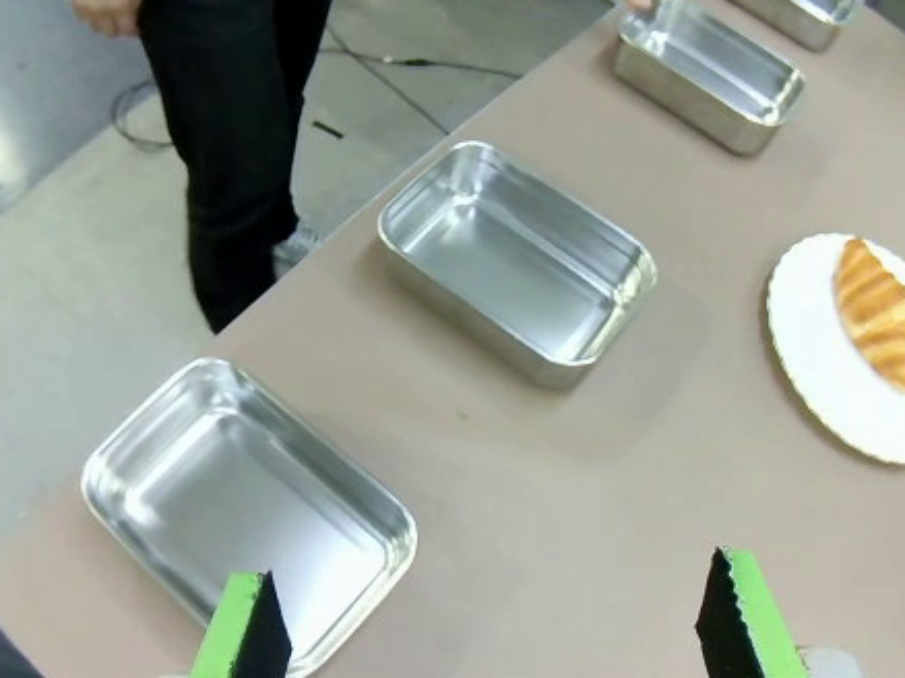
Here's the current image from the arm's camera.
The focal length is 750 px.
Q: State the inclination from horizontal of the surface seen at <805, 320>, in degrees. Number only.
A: 7
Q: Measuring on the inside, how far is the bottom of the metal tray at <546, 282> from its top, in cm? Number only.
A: 5
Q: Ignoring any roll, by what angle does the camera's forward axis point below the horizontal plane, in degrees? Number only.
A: 61
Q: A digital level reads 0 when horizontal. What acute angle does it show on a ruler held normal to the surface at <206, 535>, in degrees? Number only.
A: 88
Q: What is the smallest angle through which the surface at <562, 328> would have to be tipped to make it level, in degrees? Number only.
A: 1
